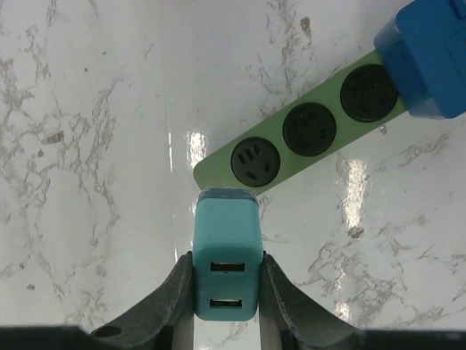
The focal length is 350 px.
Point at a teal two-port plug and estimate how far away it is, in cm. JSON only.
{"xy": [228, 239], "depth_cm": 12.6}
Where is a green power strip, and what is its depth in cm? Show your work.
Location: (215, 170)
Edge pixels: (282, 109), (313, 163)
Apparent size = sqrt((313 - 282)**2 + (163 - 109)**2) = 62 px
Real size ~ 4.4 cm
Depth = focal length * real size / apparent size = 350 * 4.4 / 62 = 24.8 cm
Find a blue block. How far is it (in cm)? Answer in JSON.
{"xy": [447, 51], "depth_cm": 16.4}
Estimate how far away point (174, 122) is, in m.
0.293
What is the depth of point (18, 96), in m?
0.317
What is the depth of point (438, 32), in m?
0.162
